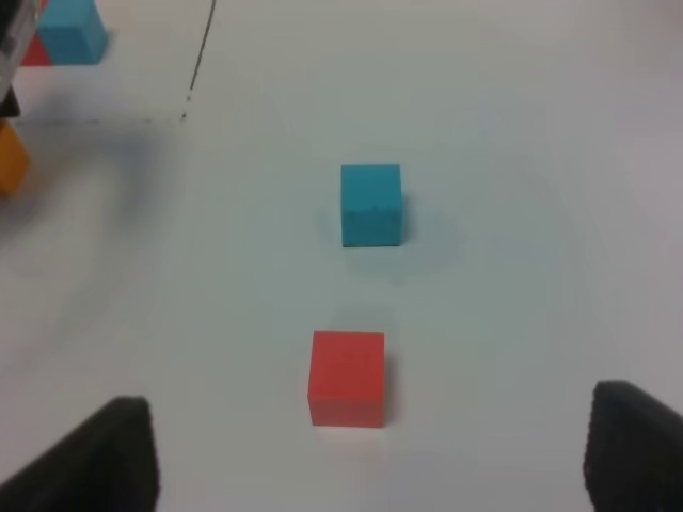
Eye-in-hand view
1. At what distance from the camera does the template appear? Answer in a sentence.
That's 51.5 cm.
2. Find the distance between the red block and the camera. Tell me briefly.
32.5 cm or so.
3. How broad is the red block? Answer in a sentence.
I'd say 3.8 cm.
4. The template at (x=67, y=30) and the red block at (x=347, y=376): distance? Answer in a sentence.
The distance is about 37.7 cm.
